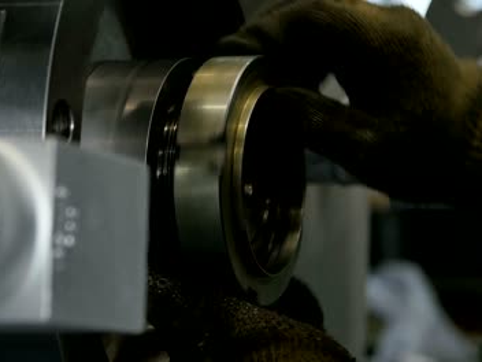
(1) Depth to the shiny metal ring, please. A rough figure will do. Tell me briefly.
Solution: 0.74 m or so.
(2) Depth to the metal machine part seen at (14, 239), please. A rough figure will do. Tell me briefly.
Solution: 0.45 m or so.
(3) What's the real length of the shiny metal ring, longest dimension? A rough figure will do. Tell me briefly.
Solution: Roughly 0.14 m.
